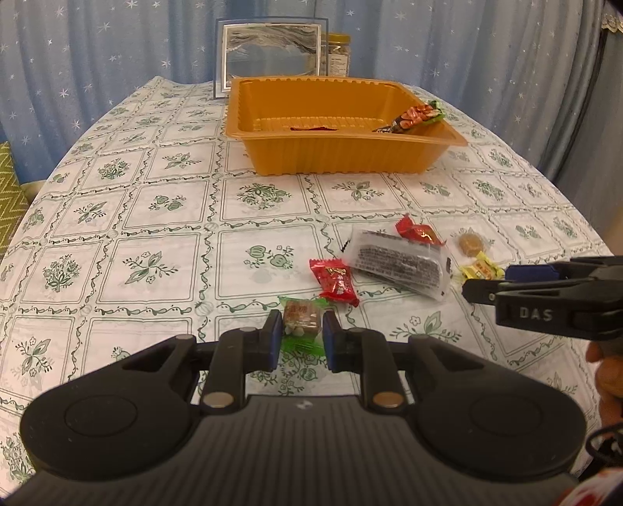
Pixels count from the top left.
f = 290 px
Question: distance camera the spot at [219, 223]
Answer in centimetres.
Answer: about 25.6 cm

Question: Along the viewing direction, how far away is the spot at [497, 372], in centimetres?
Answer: about 6.1 cm

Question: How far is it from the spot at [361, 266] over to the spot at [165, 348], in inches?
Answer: about 6.1 in

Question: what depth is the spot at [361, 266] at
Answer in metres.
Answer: about 0.209 m

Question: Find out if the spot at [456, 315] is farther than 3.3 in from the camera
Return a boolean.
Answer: true

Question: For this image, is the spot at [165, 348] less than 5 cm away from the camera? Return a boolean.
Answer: false

